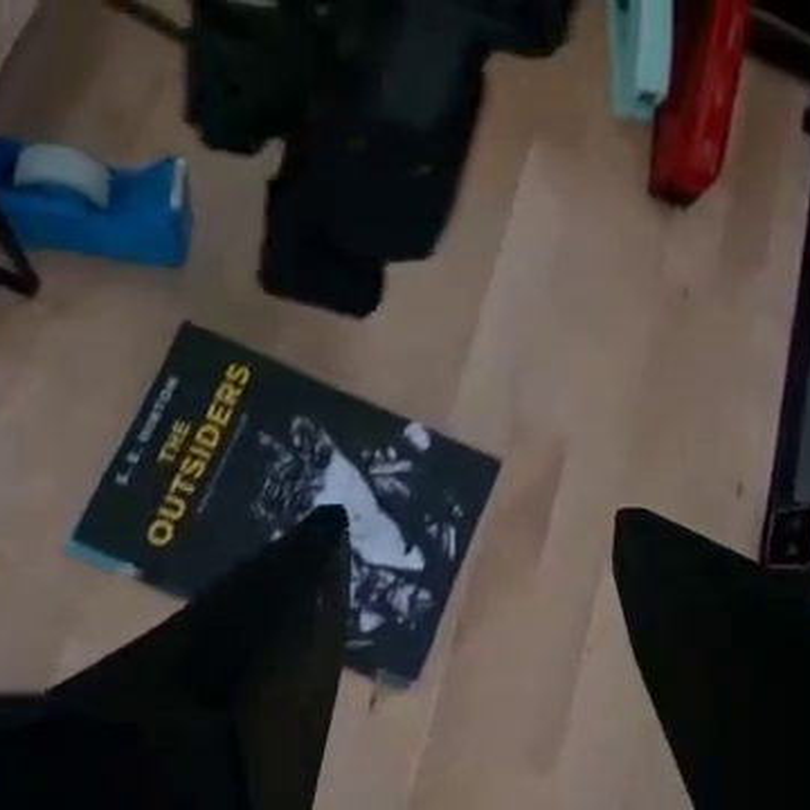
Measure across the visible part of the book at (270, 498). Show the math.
Real size: about 21.0 cm
Endpoints: (125, 436), (456, 578)
Apparent size = sqrt((456 - 125)^2 + (578 - 436)^2) = 360 px
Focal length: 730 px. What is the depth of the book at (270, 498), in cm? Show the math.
Distance = focal length * real size / apparent size = 730 * 21.0 / 360 = 42.6 cm
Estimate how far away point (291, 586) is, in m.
0.077
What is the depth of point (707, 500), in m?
0.522
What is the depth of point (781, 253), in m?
0.595
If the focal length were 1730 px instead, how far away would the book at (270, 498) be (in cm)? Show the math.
Distance = focal length * real size / apparent size = 1730 * 21.0 / 360 = 100.9 cm
